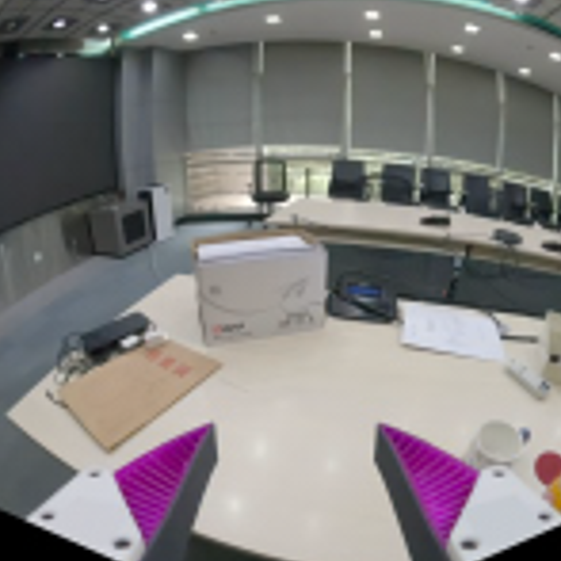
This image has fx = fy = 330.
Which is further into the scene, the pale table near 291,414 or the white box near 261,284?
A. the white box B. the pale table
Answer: A. the white box
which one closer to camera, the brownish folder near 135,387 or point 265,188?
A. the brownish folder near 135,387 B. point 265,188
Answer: A. the brownish folder near 135,387
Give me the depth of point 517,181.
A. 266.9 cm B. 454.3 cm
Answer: B. 454.3 cm
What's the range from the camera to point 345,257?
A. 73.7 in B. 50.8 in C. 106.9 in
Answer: C. 106.9 in
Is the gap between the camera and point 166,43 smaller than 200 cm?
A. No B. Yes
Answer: A. No
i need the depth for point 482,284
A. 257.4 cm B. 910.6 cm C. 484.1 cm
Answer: A. 257.4 cm
